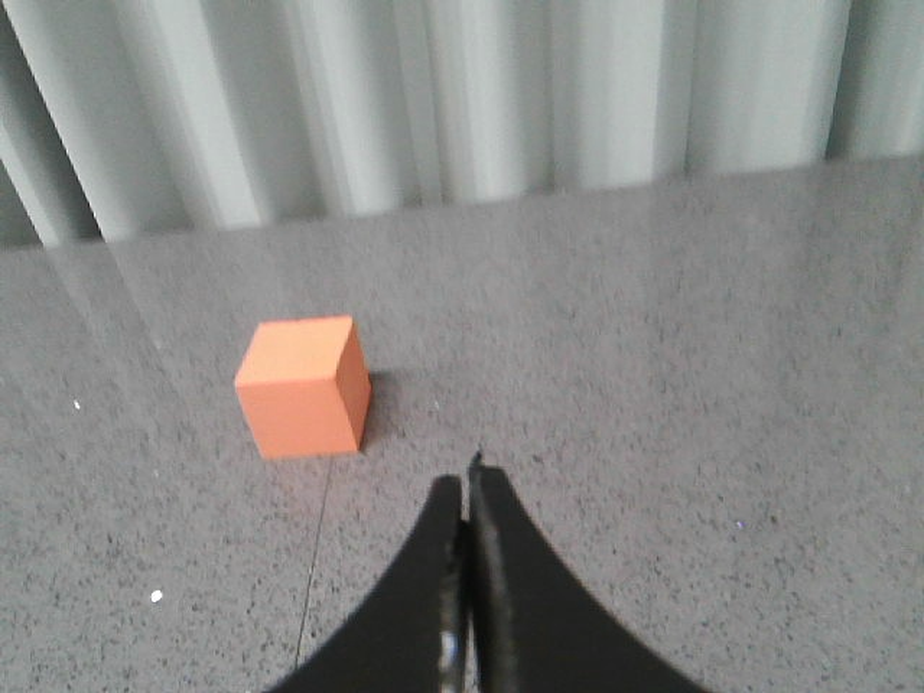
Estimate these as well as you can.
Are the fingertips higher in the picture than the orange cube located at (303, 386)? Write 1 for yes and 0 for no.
0
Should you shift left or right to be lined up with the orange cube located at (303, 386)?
left
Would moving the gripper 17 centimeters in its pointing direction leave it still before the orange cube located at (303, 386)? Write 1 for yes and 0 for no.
1
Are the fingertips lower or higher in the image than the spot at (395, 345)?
lower
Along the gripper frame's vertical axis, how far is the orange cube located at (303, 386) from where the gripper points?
down by 10.1 centimeters
